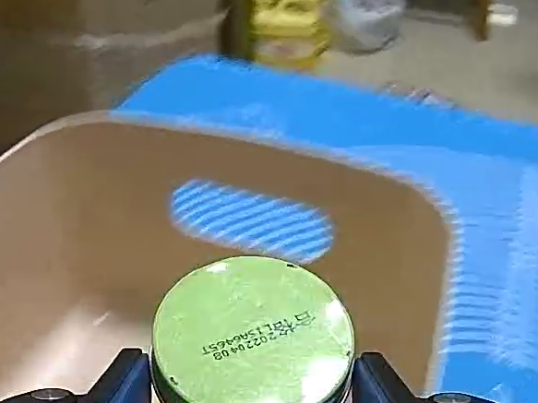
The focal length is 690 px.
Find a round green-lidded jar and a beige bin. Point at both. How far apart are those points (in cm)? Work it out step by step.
Round green-lidded jar: at (255, 339), depth ≈ 12.6 cm
Beige bin: at (44, 269), depth ≈ 33.9 cm
Gap across the image ≈ 10.7 cm
Depth gap = 33.9 - 12.6 = 21.3 cm
Total distance = √(gap across the image² + depth gap²) = √(10.7² + 21.3²) = 23.8 cm
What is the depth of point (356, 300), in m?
0.318
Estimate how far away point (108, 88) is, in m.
1.003
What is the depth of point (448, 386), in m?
0.339
